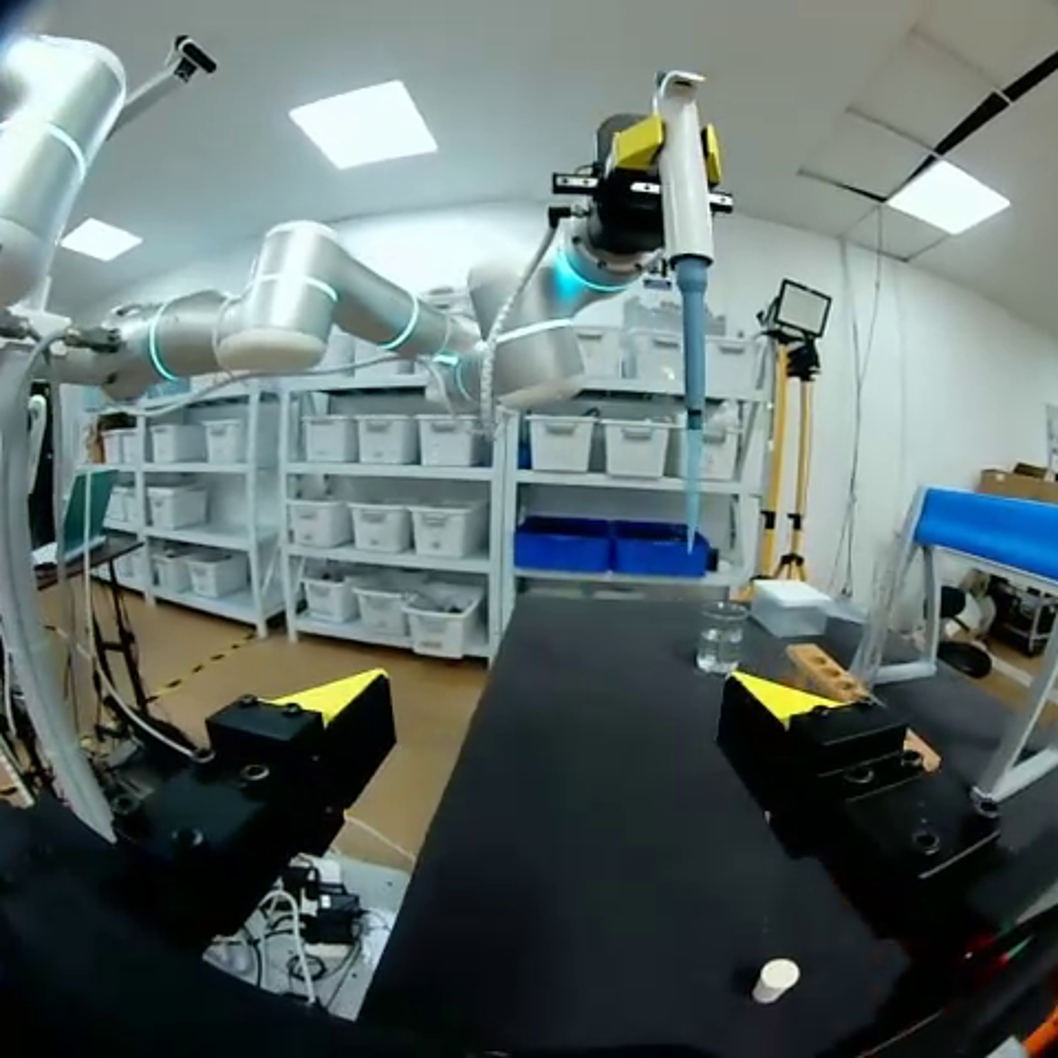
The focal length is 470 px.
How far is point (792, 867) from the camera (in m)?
0.231
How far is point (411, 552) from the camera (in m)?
2.146
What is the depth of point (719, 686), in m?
0.535
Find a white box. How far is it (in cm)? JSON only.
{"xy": [558, 435], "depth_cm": 193.3}
